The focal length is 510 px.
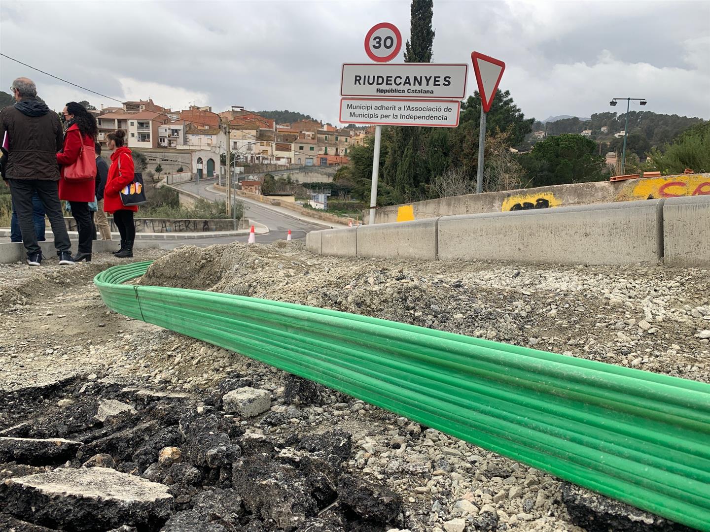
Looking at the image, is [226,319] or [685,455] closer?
[685,455]

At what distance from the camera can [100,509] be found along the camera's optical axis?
176 cm

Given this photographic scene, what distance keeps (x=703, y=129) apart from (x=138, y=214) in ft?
91.0

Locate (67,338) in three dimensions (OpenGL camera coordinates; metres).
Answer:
(-2.39, -0.60, -4.21)

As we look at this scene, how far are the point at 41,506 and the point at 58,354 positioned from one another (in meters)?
2.35

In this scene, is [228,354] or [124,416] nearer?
[124,416]

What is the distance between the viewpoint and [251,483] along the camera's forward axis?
76.1 inches

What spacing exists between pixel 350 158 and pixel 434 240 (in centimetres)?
4234

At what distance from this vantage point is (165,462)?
2.20 m

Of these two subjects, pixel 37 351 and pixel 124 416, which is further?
pixel 37 351

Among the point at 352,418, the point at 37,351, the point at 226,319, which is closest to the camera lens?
the point at 352,418

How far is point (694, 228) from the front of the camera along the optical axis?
3.61 meters

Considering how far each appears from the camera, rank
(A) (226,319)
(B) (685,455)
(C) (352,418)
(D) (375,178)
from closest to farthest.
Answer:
(B) (685,455) → (C) (352,418) → (A) (226,319) → (D) (375,178)

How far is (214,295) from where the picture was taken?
10.9ft

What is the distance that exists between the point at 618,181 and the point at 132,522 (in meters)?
7.23

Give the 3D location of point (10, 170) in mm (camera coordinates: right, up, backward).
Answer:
(-4138, 1145, -6086)

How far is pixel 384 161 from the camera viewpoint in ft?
104

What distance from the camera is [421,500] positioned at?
6.25ft

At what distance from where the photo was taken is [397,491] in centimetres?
196

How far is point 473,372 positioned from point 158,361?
2426 millimetres

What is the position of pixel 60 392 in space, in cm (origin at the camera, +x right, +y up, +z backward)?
(-184, -79, -317)

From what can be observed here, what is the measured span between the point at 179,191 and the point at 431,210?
59997 mm

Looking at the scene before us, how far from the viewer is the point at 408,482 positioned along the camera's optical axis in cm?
202
